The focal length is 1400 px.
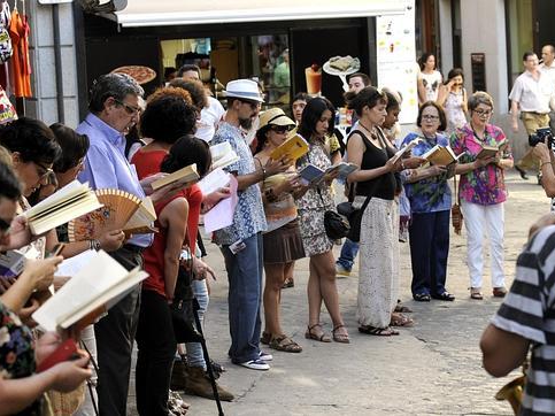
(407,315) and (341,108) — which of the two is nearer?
(407,315)

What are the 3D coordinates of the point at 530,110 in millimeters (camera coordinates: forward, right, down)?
(23127, 4168, -1601)

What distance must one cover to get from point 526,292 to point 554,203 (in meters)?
6.03

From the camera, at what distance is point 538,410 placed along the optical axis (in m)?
3.94

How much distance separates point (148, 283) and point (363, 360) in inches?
111

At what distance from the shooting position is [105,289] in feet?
12.9

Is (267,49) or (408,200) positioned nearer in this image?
(408,200)

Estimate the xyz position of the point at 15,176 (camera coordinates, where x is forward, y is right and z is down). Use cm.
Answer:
(390, -73, -9)

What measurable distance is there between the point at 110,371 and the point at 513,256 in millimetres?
8109

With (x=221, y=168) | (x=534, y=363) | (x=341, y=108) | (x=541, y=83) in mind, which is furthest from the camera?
(x=541, y=83)

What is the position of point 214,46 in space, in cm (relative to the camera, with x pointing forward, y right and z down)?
(1789, -81, -206)

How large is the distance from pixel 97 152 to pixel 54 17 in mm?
7516

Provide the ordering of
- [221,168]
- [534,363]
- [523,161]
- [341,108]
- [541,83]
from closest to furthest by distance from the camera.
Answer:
[534,363], [221,168], [523,161], [341,108], [541,83]

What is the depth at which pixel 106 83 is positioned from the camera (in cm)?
712

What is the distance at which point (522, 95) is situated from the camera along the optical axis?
2320 cm

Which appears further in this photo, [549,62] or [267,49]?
[549,62]

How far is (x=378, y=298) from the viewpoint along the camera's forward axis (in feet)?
34.7

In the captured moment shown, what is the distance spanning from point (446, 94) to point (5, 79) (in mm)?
13062

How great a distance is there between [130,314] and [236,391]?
2163 mm

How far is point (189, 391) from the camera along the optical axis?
8586 millimetres

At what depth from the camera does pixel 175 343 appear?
7386mm

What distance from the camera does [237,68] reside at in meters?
18.1

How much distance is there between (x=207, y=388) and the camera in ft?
28.0
